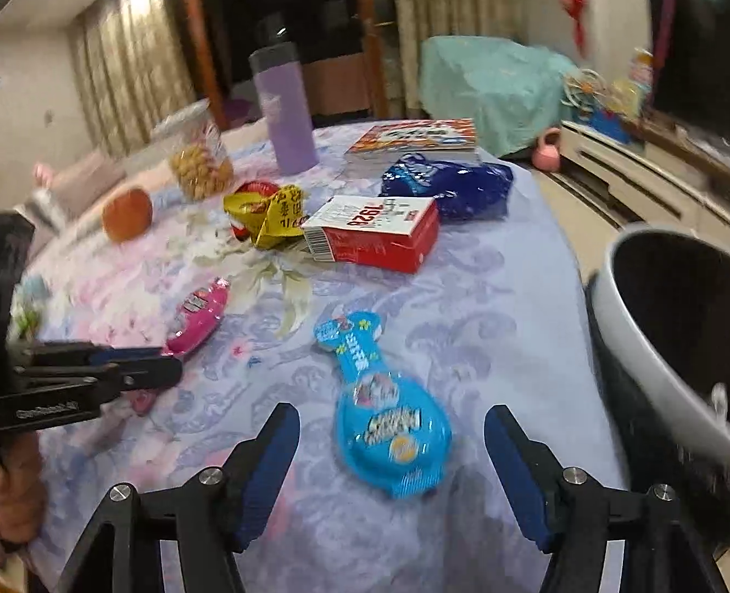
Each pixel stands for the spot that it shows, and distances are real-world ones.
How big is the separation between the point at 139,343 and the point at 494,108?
70.80 inches

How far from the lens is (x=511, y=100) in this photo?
142.8cm

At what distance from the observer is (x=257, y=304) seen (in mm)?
225

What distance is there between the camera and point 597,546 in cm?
4.1

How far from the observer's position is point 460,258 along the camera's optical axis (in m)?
0.216

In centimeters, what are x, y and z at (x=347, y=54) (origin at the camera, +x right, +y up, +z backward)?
(-22.9, 257.8, -291.4)

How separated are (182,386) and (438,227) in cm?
20.0

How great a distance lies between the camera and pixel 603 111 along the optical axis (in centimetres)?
115.6

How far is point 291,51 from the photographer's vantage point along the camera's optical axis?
0.366 m

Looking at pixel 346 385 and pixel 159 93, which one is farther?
pixel 159 93

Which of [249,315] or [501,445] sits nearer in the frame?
[501,445]

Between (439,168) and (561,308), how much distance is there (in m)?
0.146

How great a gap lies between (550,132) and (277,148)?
5.481 ft

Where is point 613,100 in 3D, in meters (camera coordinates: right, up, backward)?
(1.178, 1.001, -1.106)

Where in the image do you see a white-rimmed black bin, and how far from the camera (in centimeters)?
(650, 350), 10.1 centimeters

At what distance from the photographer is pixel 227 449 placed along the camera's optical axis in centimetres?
14.2

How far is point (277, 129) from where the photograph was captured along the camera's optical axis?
42.2cm

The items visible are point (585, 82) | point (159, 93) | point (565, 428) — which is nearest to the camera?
point (565, 428)
